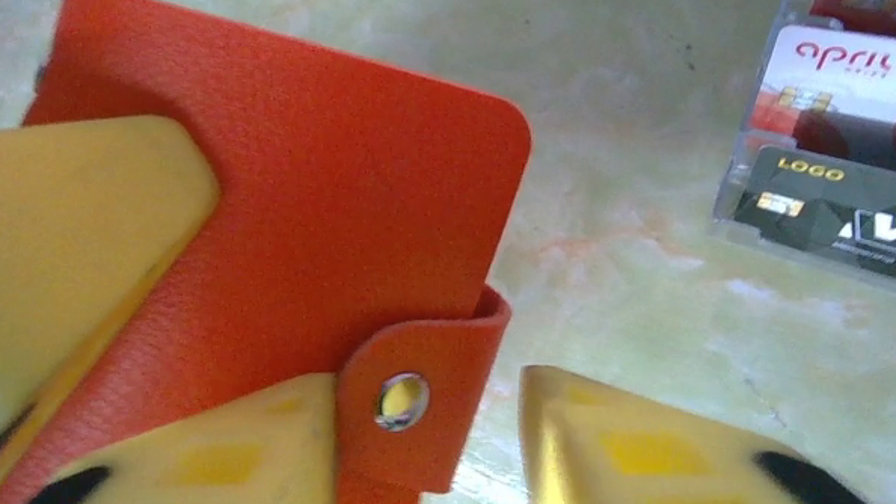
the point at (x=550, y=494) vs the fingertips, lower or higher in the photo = Lower
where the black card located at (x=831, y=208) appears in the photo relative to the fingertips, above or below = Above
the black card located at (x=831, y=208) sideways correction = Right: 11.5cm
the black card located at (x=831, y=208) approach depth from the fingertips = 7.7cm
